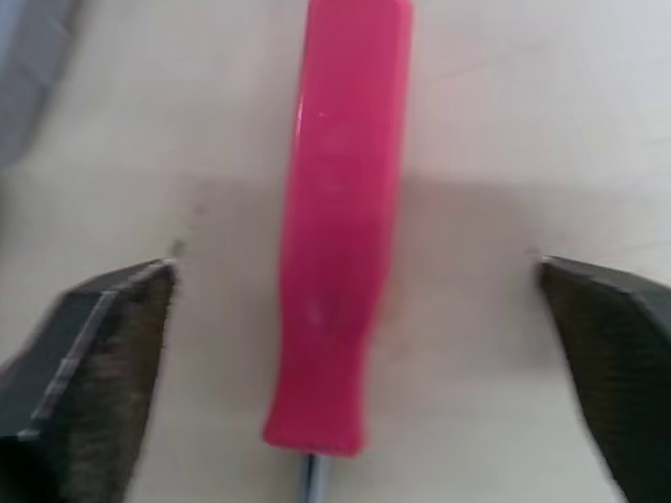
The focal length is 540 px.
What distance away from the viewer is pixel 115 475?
6.8 cm

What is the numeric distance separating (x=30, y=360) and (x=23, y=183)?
0.223ft

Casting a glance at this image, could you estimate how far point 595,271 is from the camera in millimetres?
88

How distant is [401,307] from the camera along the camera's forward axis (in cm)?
10.8

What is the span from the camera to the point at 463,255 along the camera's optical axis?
109 mm

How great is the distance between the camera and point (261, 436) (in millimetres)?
102

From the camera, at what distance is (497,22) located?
0.388 feet

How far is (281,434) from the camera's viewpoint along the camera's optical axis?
0.094 meters

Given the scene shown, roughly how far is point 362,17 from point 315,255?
47 millimetres

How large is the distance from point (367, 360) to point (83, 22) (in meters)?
0.102

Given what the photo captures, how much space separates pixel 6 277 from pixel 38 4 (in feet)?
0.191

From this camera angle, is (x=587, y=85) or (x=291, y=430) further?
(x=587, y=85)

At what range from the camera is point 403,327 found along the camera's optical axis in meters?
0.107

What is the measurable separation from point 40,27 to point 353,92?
70 millimetres

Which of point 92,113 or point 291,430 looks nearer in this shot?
point 291,430

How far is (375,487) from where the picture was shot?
10.0 cm

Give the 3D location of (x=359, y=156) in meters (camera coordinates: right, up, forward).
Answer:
(0.004, 0.017, 0.097)

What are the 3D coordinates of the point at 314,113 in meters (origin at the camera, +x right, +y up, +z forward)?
(-0.004, 0.026, 0.099)

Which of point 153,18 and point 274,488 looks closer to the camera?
point 274,488

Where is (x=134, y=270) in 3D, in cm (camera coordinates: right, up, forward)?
(-3.5, -0.3, 9.1)

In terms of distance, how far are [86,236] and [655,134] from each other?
12.2 centimetres
